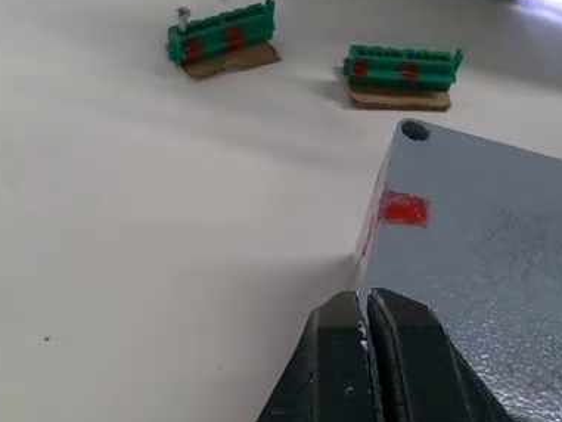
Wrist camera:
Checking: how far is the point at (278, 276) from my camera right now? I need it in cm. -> 17.0 cm
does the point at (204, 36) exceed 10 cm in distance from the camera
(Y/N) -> Y
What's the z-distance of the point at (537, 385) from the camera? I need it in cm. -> 10.3 cm
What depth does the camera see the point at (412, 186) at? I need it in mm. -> 134 mm
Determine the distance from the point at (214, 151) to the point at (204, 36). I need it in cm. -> 4.9 cm
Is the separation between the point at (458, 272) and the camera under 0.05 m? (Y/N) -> N
